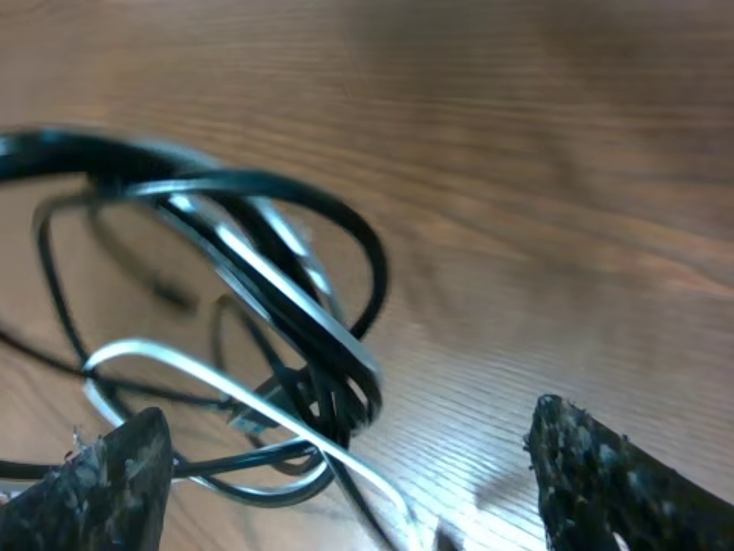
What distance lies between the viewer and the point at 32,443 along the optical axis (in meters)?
0.516

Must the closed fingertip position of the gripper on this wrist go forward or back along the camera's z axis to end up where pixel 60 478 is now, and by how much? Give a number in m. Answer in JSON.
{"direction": "back", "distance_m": 0.029}

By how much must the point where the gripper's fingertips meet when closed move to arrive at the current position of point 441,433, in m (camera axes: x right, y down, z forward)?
(0.049, 0.058, 0.199)

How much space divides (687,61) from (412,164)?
153 millimetres

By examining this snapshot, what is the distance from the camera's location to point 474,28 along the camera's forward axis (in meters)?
0.316

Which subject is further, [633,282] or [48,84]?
[48,84]

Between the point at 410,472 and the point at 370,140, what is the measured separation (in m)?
0.218

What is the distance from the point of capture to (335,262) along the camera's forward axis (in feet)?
1.137

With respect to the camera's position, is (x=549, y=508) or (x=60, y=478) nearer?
(x=60, y=478)

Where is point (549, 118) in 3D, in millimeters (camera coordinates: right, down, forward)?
(103, -89, 286)

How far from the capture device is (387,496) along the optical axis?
30.6cm

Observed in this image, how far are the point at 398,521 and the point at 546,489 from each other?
24.1cm

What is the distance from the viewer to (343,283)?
0.341 m

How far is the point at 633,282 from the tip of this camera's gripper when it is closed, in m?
0.215

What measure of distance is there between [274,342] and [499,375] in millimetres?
165

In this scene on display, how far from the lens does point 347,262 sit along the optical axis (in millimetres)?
342

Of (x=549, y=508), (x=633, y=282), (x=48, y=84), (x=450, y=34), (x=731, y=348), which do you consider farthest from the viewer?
(x=48, y=84)

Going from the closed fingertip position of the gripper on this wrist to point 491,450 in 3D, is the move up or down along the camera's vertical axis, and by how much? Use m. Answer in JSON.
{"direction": "down", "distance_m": 0.063}

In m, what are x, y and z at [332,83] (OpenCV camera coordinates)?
(-0.026, -0.143, 0.369)

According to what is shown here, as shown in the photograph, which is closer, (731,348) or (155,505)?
(155,505)

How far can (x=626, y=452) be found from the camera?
0.073 meters

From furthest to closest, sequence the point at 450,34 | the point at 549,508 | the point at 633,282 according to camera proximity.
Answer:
the point at 450,34, the point at 633,282, the point at 549,508

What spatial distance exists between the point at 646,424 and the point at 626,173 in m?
0.126

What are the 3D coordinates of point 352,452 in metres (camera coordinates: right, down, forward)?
(-0.010, 0.114, 0.321)

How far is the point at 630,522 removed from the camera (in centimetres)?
6.4

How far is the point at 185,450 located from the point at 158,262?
6.62 inches

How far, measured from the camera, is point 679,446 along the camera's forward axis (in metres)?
0.238
